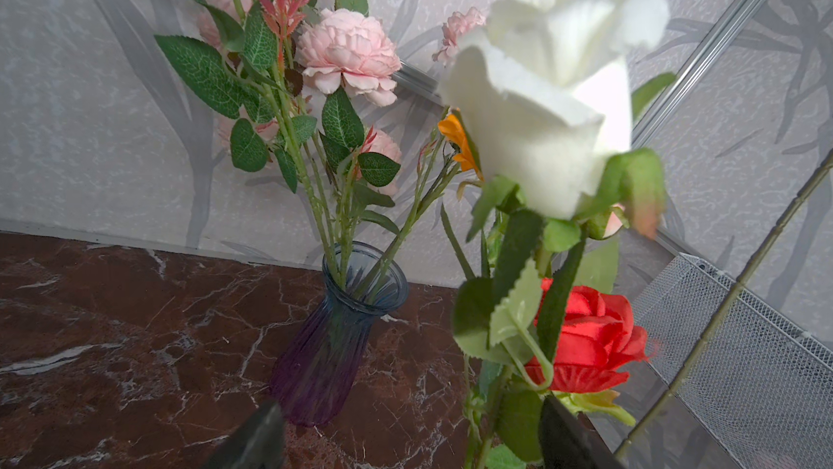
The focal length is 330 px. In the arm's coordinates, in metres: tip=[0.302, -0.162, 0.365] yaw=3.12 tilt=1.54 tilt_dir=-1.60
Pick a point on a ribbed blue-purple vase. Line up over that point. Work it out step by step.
Ribbed blue-purple vase: pixel (344, 333)
Where the gripper would land: below the picture
Offset right in the picture ≈ 0.019 m
Offset up in the picture ≈ 0.212 m
Picture right, in the arm's axes = (cos(yaw), sin(yaw)) = (cos(3.12), sin(3.12)) = (-1.000, 0.022)
Picture up, in the arm's axes = (-sin(yaw), cos(yaw)) = (-0.022, -1.000)
Move = offset right × picture right + offset up × picture up = 0.019 × (-1.000, 0.022) + 0.212 × (-0.022, -1.000) = (-0.024, -0.212) m
Goal = tip + move = (0.302, -0.162) + (-0.024, -0.212) = (0.278, -0.374) m
Distance to move = √((-0.024)² + (-0.212)²) = 0.213 m
Already lined up (within 0.02 m)? 0.213 ≥ 0.02, so no
